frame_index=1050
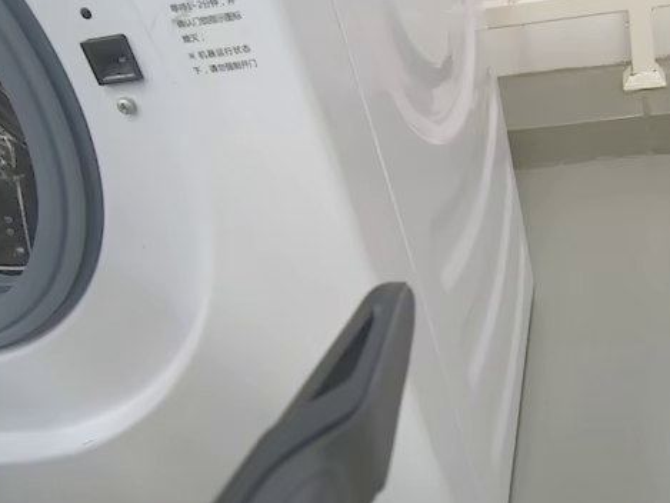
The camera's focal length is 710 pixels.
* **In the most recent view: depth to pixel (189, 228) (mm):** 374
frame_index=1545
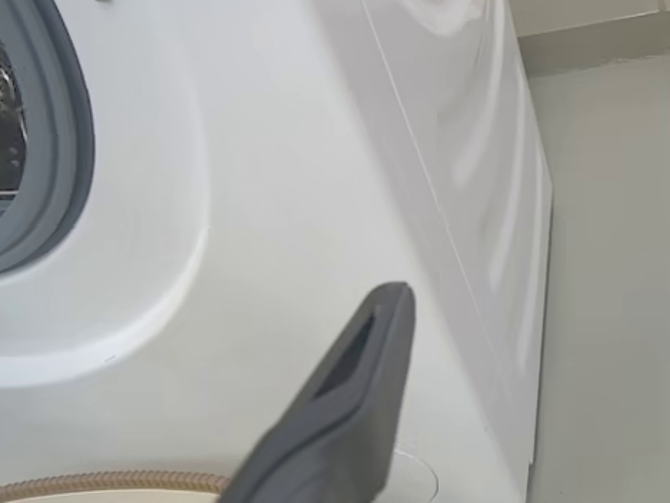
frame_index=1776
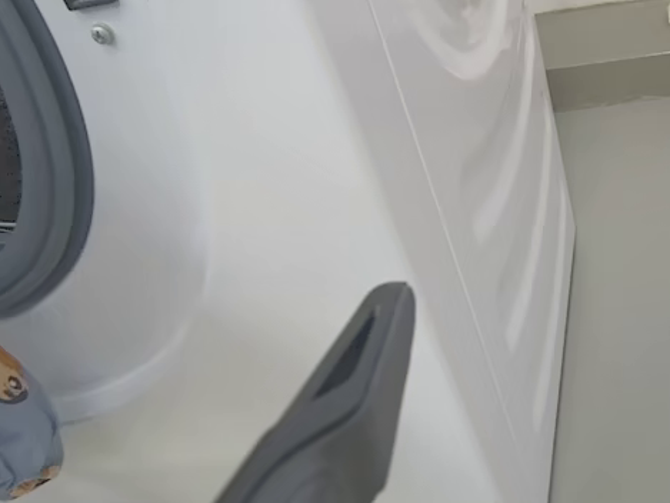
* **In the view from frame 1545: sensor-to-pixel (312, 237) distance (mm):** 357
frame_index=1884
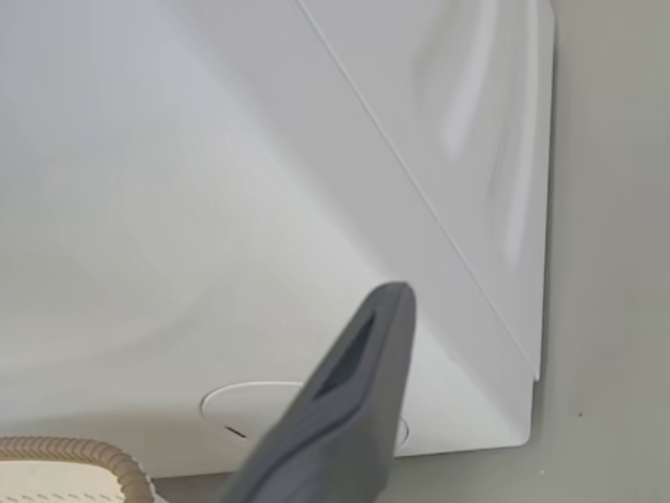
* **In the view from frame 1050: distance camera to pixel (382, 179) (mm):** 360
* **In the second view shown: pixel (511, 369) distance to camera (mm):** 490
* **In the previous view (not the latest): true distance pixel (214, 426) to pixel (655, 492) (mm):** 312
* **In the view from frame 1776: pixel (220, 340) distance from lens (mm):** 371
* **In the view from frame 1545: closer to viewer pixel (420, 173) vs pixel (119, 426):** pixel (420, 173)
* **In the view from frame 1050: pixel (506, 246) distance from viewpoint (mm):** 640
